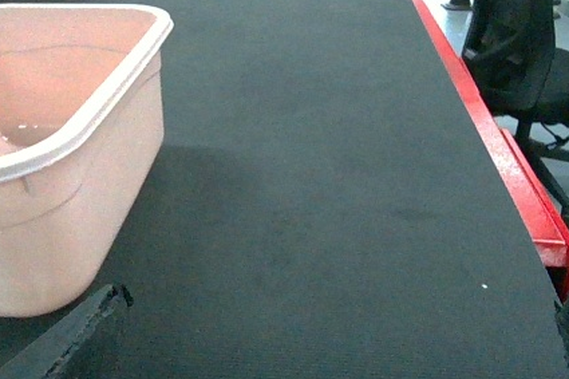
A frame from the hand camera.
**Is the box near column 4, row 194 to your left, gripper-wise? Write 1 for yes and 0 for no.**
1

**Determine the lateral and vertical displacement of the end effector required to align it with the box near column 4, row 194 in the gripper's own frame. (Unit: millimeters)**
The in-plane displacement from the gripper axis to the box near column 4, row 194 amounts to 170 millimetres left and 85 millimetres down.

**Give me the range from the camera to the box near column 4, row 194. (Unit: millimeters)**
The box near column 4, row 194 appears at a camera distance of 293 millimetres.

